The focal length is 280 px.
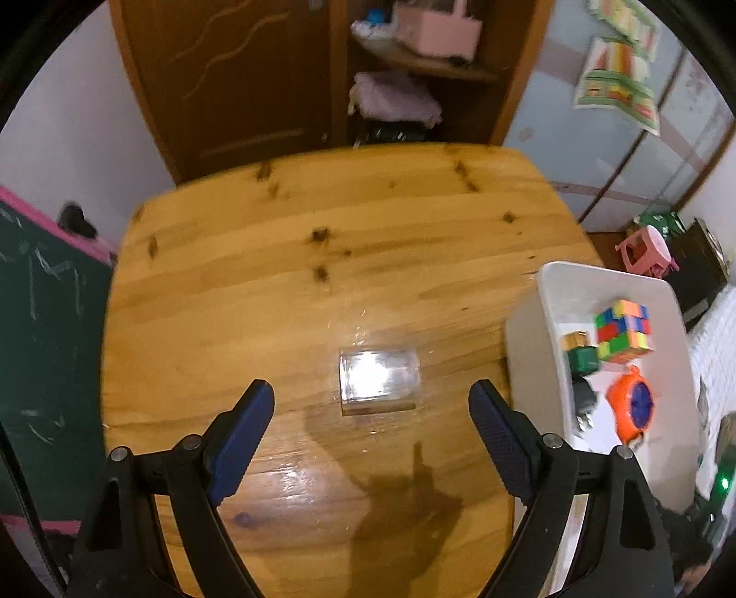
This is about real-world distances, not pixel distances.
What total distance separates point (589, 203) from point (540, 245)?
1180 millimetres

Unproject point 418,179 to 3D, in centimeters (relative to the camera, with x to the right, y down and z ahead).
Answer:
(6.6, -17.0, 34.4)

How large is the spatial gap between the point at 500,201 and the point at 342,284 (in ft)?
0.820

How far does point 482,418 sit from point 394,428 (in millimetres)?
132

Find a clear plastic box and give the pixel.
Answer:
[378,381]

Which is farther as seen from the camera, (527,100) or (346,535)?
(527,100)

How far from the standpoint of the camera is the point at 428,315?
26.2 cm

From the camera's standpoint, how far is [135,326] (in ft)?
0.784

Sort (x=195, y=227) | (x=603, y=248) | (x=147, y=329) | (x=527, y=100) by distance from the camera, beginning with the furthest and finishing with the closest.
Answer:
(x=603, y=248)
(x=527, y=100)
(x=195, y=227)
(x=147, y=329)

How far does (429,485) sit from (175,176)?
1.601m

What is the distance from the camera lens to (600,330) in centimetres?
25.1

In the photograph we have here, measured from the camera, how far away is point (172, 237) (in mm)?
290

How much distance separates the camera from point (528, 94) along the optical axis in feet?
1.684

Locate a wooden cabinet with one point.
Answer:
[276, 69]

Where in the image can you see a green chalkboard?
(42, 331)

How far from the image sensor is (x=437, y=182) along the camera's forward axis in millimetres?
343

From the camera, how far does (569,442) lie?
5.22 inches

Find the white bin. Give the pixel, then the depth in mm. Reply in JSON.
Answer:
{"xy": [529, 350], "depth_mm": 198}

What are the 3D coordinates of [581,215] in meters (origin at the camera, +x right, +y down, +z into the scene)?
(1.085, -0.474, 1.086)

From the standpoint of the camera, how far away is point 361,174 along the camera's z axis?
34.2 cm

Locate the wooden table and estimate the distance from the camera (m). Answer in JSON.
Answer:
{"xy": [285, 285], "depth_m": 0.268}

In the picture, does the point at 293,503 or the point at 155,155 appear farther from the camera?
the point at 155,155
